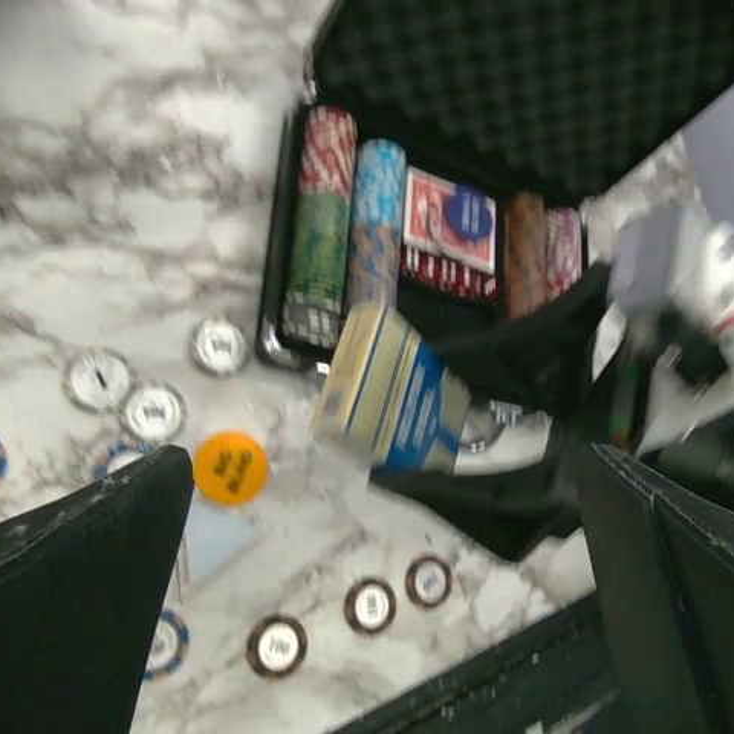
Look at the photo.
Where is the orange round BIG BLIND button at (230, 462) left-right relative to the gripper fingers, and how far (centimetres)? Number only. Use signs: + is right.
-11.5
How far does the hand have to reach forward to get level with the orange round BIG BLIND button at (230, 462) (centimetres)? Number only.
15.4
